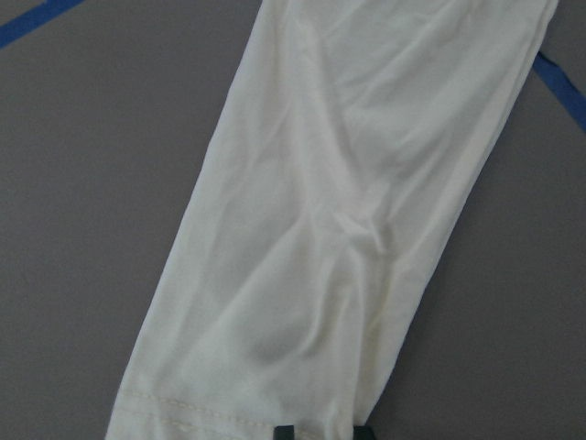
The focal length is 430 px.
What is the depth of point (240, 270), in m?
0.166
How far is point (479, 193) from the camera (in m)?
0.170
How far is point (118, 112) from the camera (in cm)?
18.1
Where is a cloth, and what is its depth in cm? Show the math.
Location: (367, 109)
Endpoints: (202, 171), (437, 259)
Apparent size = √((437 − 202)² + (259 − 171)²) = 251 px
Actual size ≈ 10.0 cm
Depth = focal length × actual size ÷ apparent size = 430 × 10.0 ÷ 251 = 17.1 cm
